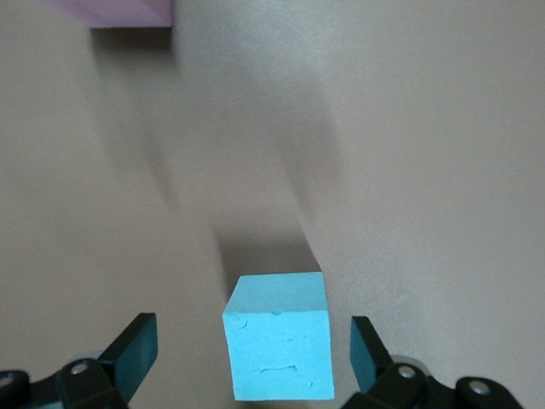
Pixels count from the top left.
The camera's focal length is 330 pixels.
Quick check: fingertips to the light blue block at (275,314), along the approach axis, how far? 25 millimetres.
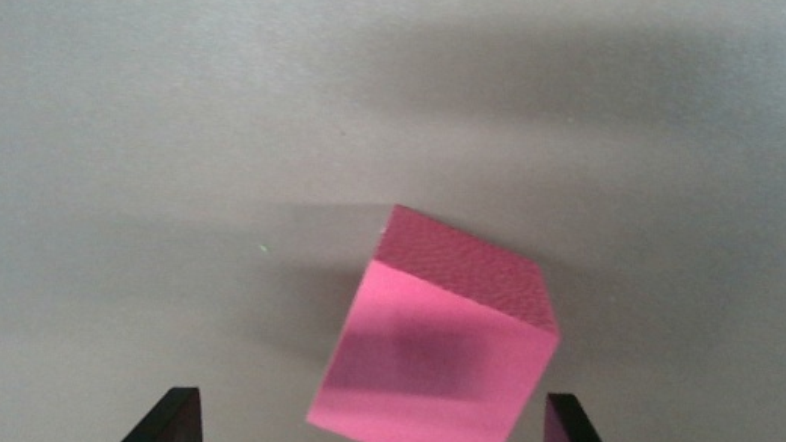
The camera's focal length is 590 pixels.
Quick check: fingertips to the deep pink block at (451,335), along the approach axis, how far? 10 millimetres.
